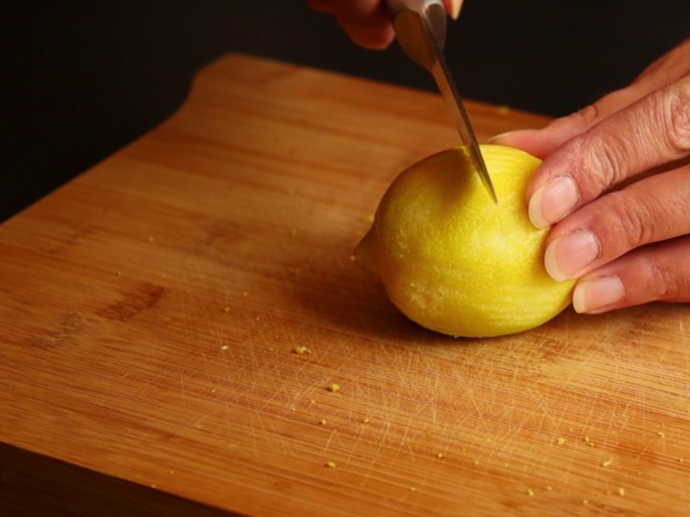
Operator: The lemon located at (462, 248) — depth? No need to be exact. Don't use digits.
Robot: fifty centimetres
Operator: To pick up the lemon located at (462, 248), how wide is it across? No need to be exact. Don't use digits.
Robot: six centimetres
